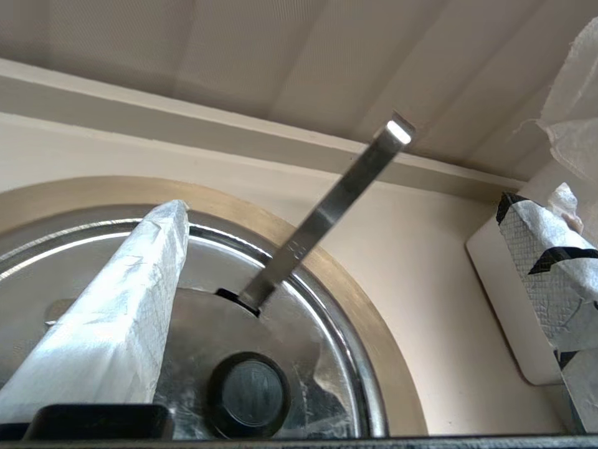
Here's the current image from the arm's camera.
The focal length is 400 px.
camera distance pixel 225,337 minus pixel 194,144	-0.08 m.
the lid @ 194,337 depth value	0.22 m.
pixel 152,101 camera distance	0.28 m.
